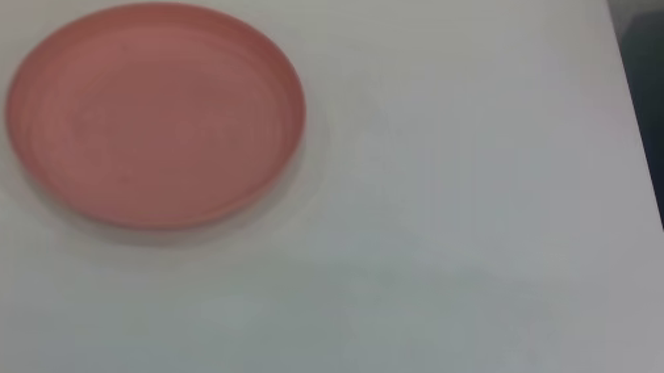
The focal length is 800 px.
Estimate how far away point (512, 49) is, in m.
0.620
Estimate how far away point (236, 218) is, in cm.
52.7
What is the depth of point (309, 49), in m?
0.614
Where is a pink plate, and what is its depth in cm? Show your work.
Position in the image: (157, 112)
Endpoints: (5, 115), (304, 115)
Span in the image = 304 - 5 = 299 px
True span ≈ 20.5 cm
Distance = focal length × true span / span in the image = 800 × 20.5 / 299 = 54.8 cm
